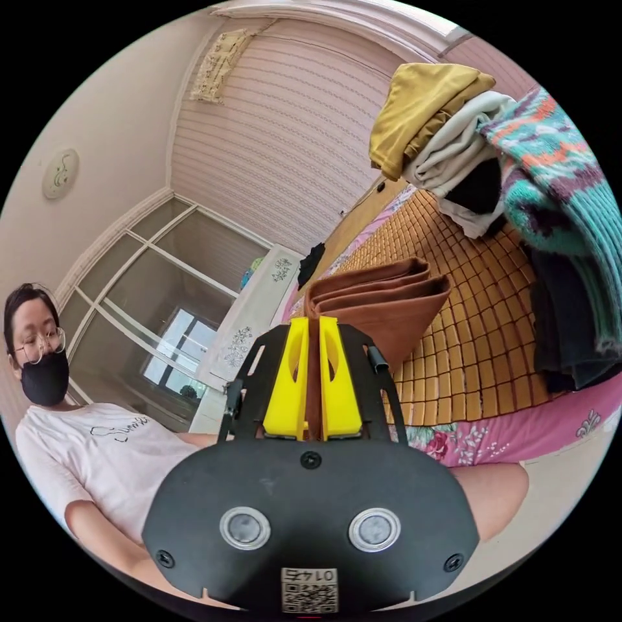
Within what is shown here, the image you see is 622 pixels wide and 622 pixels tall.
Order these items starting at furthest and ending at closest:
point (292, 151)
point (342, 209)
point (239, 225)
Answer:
point (239, 225), point (342, 209), point (292, 151)

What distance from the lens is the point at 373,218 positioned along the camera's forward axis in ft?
3.386

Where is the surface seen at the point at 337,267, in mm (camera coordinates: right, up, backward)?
(197, 331, -1224)

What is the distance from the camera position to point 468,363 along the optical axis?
22.5cm

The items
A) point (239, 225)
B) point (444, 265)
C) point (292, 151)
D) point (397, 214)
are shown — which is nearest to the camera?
point (444, 265)

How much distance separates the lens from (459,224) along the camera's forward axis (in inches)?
12.52

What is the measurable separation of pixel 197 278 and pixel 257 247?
102.6cm

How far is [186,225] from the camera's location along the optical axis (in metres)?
2.102

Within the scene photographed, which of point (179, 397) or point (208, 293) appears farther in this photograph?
point (208, 293)

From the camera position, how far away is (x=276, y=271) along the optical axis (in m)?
2.346

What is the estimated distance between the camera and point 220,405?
5.199 feet

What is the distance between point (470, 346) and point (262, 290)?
7.006 ft

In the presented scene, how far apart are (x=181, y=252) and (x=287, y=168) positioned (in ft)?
5.551

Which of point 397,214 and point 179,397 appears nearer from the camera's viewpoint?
point 397,214

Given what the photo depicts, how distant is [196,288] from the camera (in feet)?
6.605

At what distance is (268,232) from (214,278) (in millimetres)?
1017

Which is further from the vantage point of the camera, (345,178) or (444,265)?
(345,178)

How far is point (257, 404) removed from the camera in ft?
0.214

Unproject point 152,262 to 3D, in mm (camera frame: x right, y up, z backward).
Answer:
(-1983, 672, -1739)

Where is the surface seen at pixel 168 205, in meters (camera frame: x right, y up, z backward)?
(-2.158, 1.692, -1.987)

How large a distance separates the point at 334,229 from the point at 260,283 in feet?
3.817

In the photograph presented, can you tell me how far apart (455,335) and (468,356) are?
0.052 metres

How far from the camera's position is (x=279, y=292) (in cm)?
222.0
